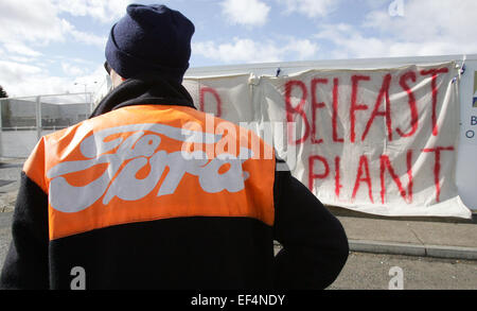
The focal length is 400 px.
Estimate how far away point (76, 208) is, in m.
0.74
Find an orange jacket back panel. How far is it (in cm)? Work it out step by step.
Pixel: (151, 169)
Edges: (28, 173), (274, 165)
Size in the image = sqrt((274 - 28)^2 + (173 - 165)^2) = 246 px
Physical size ≈ 48.1 cm
Distance from the camera = focal length * physical size / size in the image = 400 * 48.1 / 246 = 78.2 cm
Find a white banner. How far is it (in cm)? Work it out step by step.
Pixel: (356, 133)
Edges: (184, 84), (456, 160)
Size in the image = sqrt((456 - 184)^2 + (160 - 84)^2) = 282 px
Physical size ≈ 257.7 cm
Distance from the camera = focal length * physical size / size in the image = 400 * 257.7 / 282 = 365.5 cm
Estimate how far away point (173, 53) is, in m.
0.88
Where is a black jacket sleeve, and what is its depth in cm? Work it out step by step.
Pixel: (305, 238)
Edges: (288, 171), (318, 288)
Size in the image = sqrt((318 - 288)^2 + (288 - 171)^2) = 121 px
Physical size ≈ 26.3 cm
Distance from the camera = focal length * physical size / size in the image = 400 * 26.3 / 121 = 86.9 cm
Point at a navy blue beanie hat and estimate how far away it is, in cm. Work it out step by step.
Pixel: (151, 42)
Edges: (106, 47), (190, 39)
Size in the image = sqrt((190 - 106)^2 + (47 - 39)^2) = 84 px
Physical size ≈ 18.4 cm
Distance from the camera = focal length * physical size / size in the image = 400 * 18.4 / 84 = 87.6 cm
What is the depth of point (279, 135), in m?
3.81
